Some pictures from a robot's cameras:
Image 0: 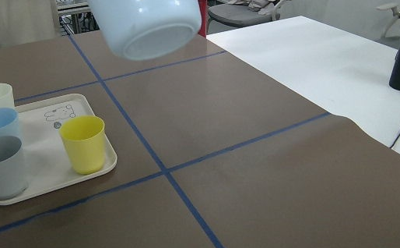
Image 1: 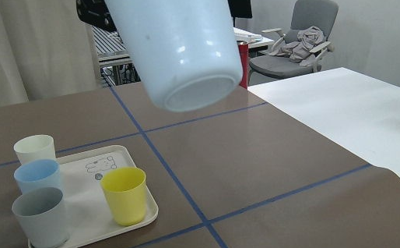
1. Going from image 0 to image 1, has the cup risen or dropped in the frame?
dropped
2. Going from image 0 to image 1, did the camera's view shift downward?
no
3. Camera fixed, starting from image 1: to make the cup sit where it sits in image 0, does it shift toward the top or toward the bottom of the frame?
toward the top
